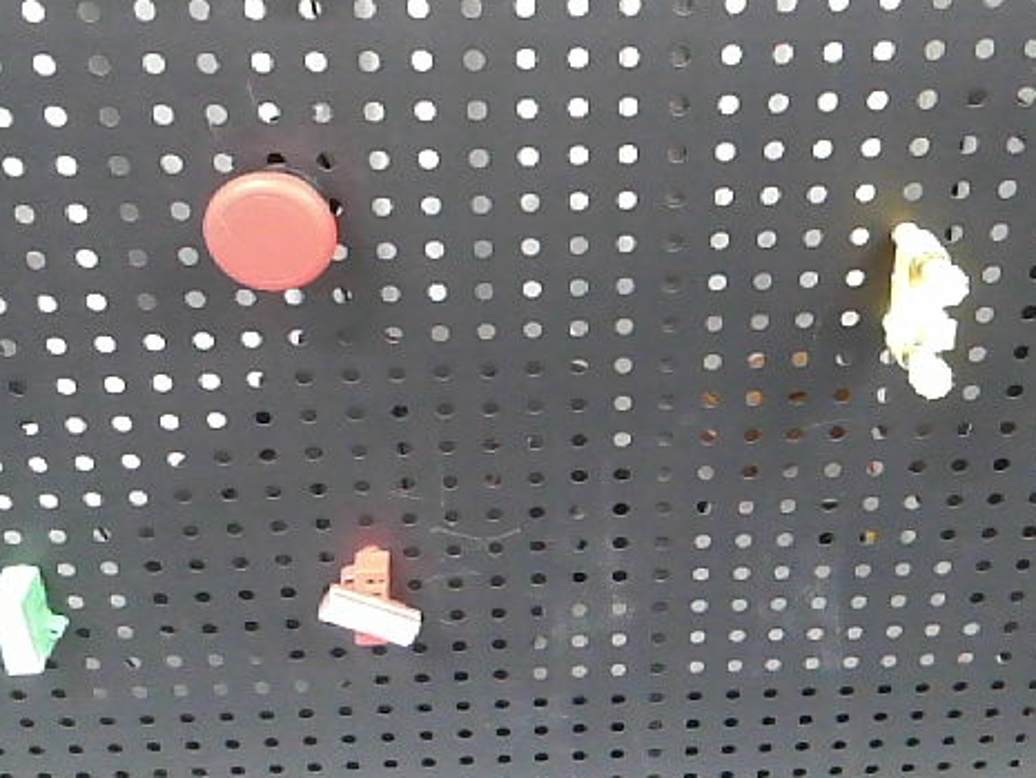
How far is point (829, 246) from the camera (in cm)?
36.8
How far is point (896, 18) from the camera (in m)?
0.34
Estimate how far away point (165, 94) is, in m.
0.33
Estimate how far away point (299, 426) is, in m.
0.39
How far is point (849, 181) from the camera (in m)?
0.36
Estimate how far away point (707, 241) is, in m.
0.37
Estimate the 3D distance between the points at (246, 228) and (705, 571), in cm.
21.9
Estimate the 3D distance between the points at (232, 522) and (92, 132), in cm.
15.1
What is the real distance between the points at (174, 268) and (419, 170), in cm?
8.8
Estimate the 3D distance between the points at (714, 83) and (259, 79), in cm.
13.9
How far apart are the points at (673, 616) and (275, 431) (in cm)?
17.3
